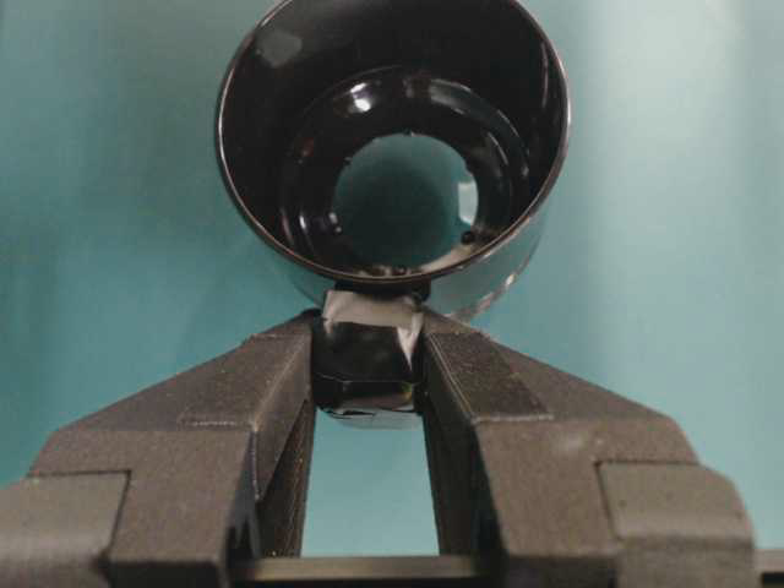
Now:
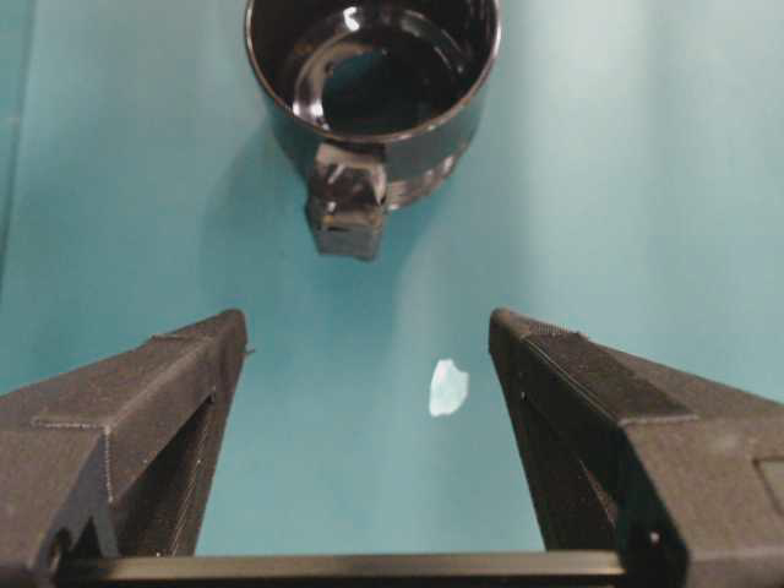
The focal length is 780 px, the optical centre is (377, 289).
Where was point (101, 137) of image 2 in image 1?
[53, 229]
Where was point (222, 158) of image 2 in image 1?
[207, 254]
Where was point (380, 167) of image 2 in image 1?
[415, 319]
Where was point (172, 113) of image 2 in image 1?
[142, 195]
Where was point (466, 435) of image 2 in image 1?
out of view
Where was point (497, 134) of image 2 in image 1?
[563, 216]
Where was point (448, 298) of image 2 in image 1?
hidden
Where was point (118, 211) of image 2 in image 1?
[75, 326]
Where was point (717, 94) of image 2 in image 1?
out of view
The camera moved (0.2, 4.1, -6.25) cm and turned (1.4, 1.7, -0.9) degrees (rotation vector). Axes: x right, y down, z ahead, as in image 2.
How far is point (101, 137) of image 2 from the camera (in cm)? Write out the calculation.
Same point in image 1: (53, 229)
Lens distortion: small
With the camera's turn undone = (53, 229) rotated by (-1.4, -1.7, 0.9) degrees = (27, 242)
Parallax in y = 242 - 137 = 105 px
Pixels from centre = 242 - 289 = -47 px
Depth = (focal length × move down - pixels from centre × move ahead) / parallax = (780 × 4.1 - (-47) × (-6.25)) / 105 = (3198 - 293.75) / 105 = 2904.25 / 105 = 27.7 cm
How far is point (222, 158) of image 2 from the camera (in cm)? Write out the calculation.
Same point in image 1: (207, 254)
Lens distortion: small
With the camera's turn undone = (207, 254) rotated by (-1.4, -1.7, 0.9) degrees = (183, 270)
Parallax in y = 270 - 158 = 112 px
Pixels from centre = 270 - 289 = -19 px
Depth = (focal length × move down - pixels from centre × move ahead) / parallax = (780 × 4.1 - (-19) × (-6.25)) / 112 = (3198 - 118.75) / 112 = 3079.25 / 112 = 27.5 cm
